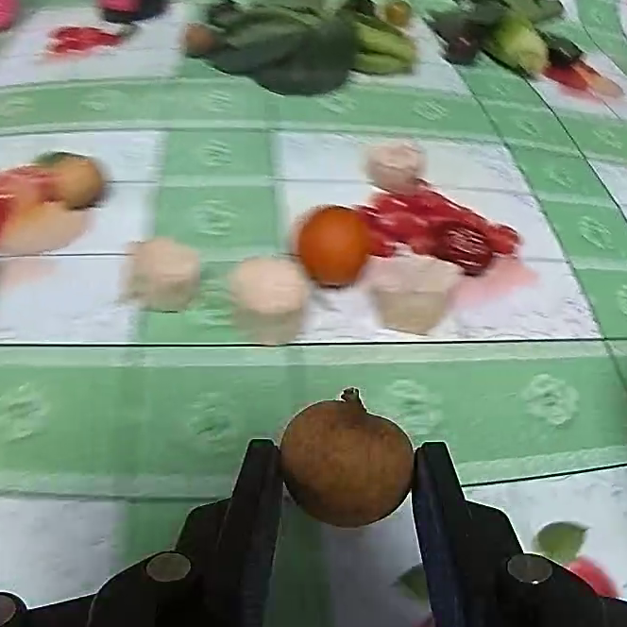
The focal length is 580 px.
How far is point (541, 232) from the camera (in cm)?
27.7
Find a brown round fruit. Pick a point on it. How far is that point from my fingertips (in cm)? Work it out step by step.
Where the fingertips would meet: pixel (343, 474), depth ≈ 13.1 cm
Brown round fruit: pixel (347, 457), depth ≈ 10.8 cm
Ahead = object depth - fingertip depth = 10.8 - 13.1 = -2.3 cm
Right of the fingertips ≈ 0.1 cm
Down from the fingertips ≈ -0.9 cm
Total distance = √(ahead² + right² + down²) = √((-2.3)² + 0.1² + (-0.9)²) = 2.5 cm
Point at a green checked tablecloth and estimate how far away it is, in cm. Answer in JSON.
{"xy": [541, 160], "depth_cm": 32.3}
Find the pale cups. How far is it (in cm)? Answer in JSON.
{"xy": [267, 292], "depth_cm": 20.2}
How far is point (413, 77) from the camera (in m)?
0.364
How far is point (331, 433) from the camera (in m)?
0.110
